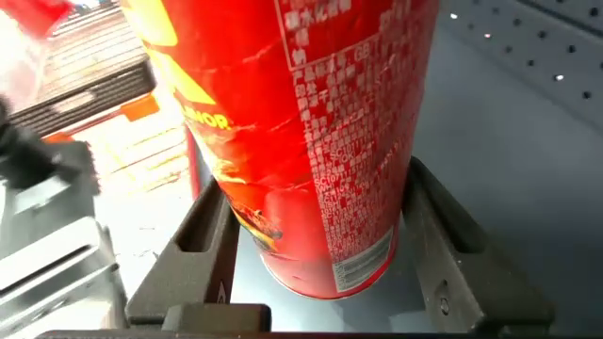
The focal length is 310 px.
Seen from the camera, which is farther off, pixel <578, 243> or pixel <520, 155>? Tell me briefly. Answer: I think pixel <520, 155>.
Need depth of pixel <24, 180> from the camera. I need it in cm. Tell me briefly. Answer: Around 46.4 cm.
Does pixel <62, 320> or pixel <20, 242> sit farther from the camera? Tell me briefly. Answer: Farther: pixel <20, 242>
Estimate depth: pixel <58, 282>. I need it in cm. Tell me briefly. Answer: It's about 39.2 cm away.
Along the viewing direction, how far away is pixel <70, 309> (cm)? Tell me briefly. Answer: The camera is 37.8 cm from pixel <70, 309>.
